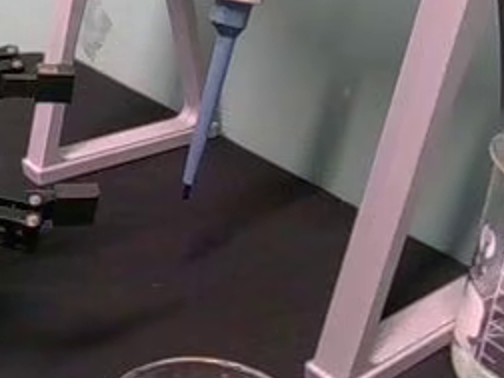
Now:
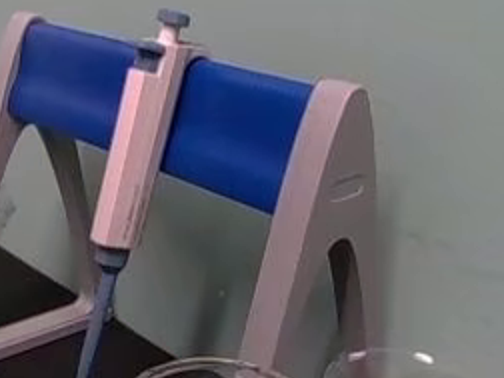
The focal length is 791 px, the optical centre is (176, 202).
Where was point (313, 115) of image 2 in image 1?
out of view
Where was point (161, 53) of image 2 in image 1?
out of view
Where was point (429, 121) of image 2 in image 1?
out of view
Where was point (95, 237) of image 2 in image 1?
out of view
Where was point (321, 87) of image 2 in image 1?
out of view
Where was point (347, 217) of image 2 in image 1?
out of view
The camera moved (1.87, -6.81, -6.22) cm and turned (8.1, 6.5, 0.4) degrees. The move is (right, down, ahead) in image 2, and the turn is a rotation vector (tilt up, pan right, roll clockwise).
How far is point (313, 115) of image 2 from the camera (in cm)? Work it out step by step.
In image 1: out of view, so can't triangulate
Estimated depth: about 38.2 cm
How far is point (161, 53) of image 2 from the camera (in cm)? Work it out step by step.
In image 1: out of view, so can't triangulate
Estimated depth: about 43.0 cm
